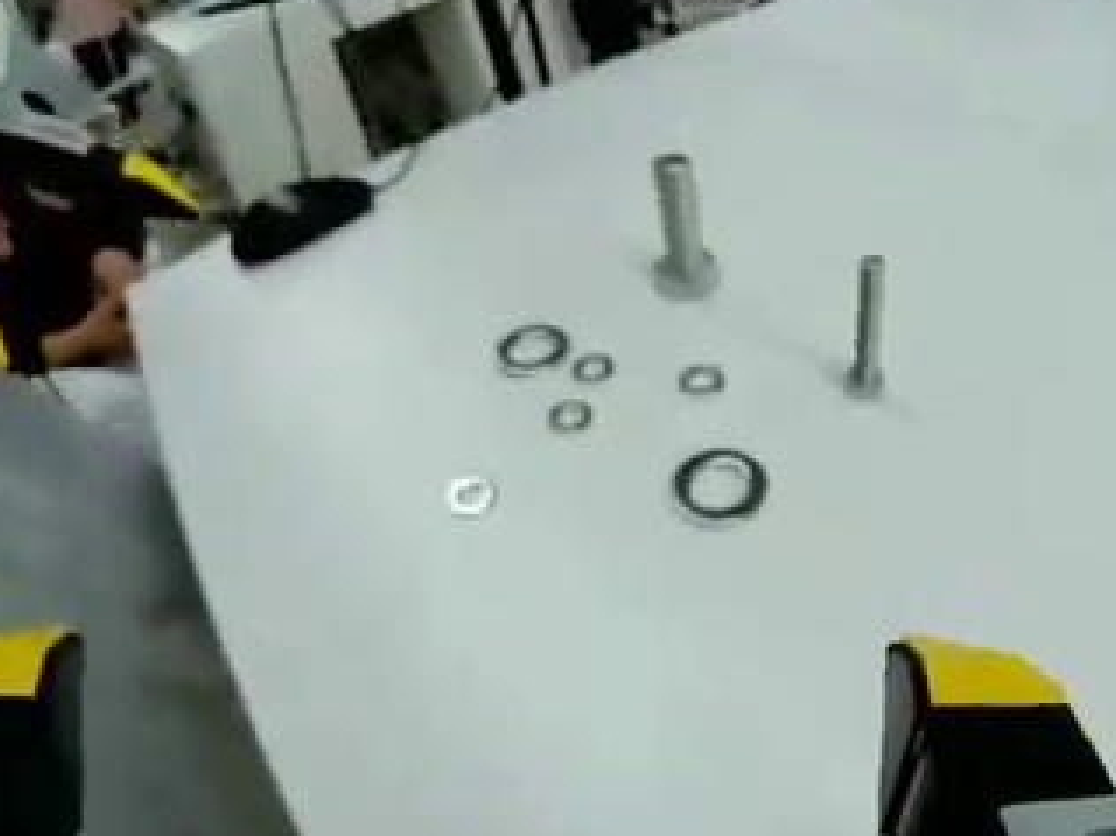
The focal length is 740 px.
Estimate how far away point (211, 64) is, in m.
2.028
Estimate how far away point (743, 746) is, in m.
0.169
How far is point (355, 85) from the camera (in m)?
2.291
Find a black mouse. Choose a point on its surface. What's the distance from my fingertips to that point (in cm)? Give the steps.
Where the fingertips would meet: at (472, 666), depth: about 12.5 cm
Black mouse: at (302, 208), depth: about 50.3 cm
Forward = object depth - fingertip depth = 50.3 - 12.5 = 37.8 cm
Right of the fingertips: about -10.7 cm
Down from the fingertips: about -14.5 cm
Total distance = sqrt(forward^2 + right^2 + down^2) = sqrt(37.8^2 + (-10.7)^2 + (-14.5)^2) = 41.9 cm
